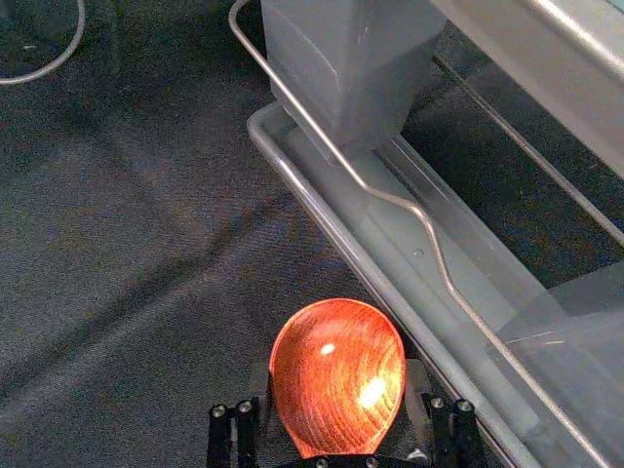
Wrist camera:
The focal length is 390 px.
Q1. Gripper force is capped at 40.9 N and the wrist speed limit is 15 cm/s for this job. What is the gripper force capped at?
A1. 40.9 N

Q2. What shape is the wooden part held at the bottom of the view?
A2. rounded, like a shallow bowl

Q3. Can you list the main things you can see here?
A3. wooden spoon, gripper, grey plastic tray, metal wire rack, dark cloth

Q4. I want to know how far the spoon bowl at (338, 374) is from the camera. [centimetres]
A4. 17.7 cm

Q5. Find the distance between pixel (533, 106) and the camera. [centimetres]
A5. 25.3 cm

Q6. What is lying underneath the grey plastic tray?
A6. The grey tray is on a black cloth.

